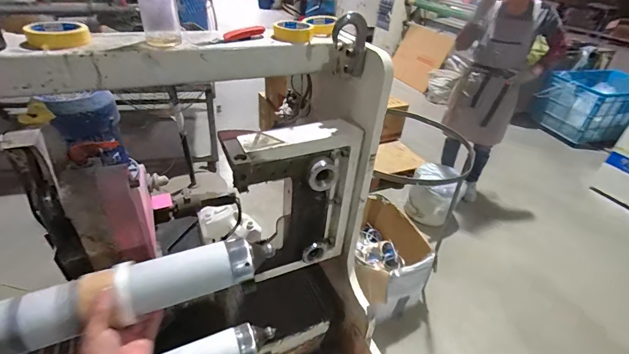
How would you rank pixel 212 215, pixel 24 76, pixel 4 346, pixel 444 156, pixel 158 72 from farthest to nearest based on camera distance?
pixel 444 156
pixel 212 215
pixel 158 72
pixel 24 76
pixel 4 346

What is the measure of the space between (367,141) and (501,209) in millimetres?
1832

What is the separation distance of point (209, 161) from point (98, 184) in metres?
1.99

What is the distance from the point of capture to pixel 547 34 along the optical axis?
1.95 m

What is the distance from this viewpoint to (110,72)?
2.062 feet

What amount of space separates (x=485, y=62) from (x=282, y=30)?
5.626 feet

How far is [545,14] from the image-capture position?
188.7cm

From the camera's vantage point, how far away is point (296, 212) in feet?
2.78

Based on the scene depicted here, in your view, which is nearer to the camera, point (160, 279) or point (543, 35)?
point (160, 279)

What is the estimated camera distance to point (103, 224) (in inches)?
25.96

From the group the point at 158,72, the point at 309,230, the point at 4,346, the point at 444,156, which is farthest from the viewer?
the point at 444,156

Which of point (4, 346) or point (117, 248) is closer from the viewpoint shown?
point (4, 346)

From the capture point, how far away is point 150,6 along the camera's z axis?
2.173ft

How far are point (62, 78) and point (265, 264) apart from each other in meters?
0.61

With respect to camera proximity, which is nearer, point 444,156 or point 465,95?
point 465,95

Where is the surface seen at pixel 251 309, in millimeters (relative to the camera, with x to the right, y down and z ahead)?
(-203, 426, 1045)

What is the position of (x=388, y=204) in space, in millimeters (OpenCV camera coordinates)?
(431, 158, 1885)

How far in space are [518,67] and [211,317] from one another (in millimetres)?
2215

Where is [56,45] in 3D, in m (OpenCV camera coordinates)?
(-0.472, -0.240, 0.593)

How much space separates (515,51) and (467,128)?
0.53m

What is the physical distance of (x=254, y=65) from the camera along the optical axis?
755 mm

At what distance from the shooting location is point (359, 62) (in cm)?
73.0

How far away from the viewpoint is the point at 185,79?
73.9 centimetres
